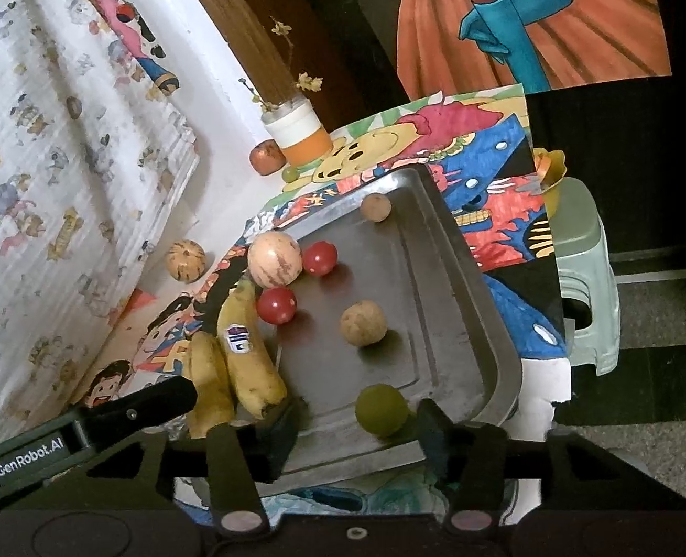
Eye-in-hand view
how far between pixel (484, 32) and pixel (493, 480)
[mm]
About 816 mm.
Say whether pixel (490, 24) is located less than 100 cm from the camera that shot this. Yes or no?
Yes.
